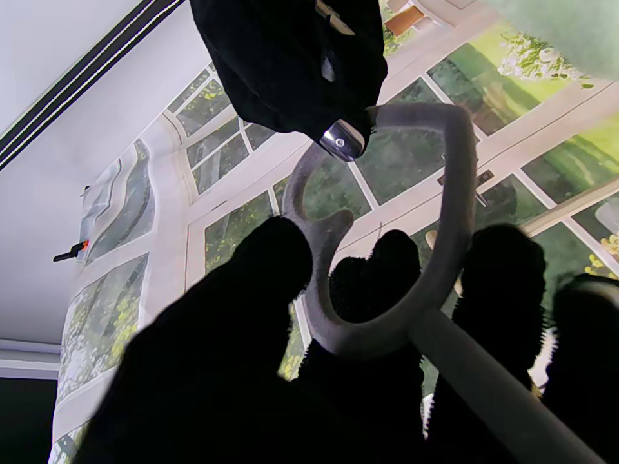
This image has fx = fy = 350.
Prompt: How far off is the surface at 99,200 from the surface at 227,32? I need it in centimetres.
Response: 111.5 cm

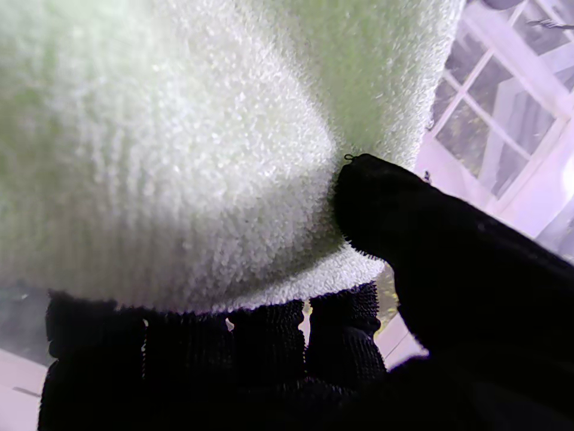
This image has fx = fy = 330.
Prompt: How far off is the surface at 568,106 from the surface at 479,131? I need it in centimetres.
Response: 18.2 cm

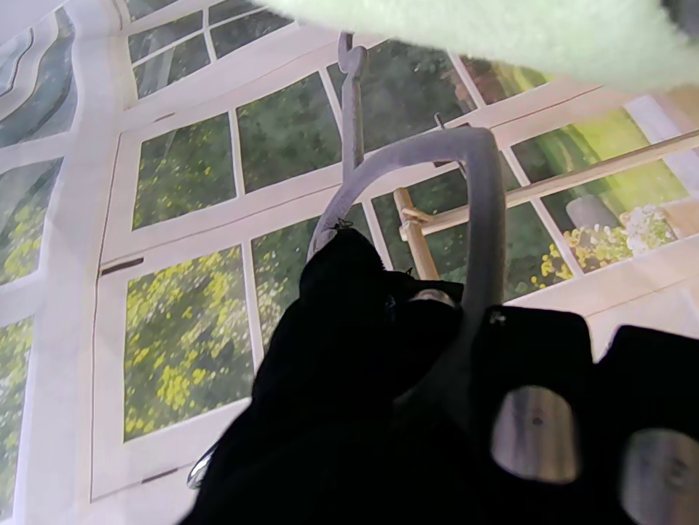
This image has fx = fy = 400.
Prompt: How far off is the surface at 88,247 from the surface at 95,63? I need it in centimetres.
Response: 47.9 cm

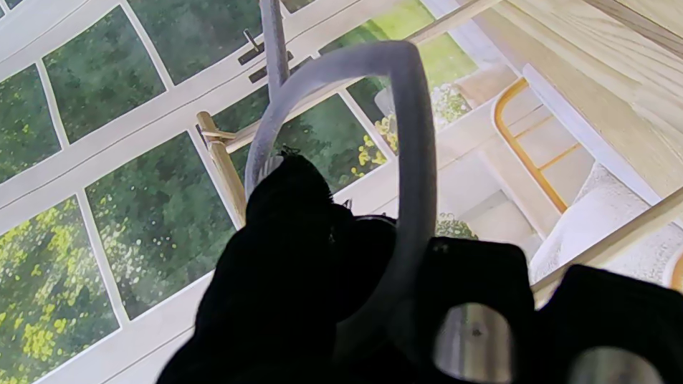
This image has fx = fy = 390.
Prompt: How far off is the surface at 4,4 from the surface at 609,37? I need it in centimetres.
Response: 95.3 cm

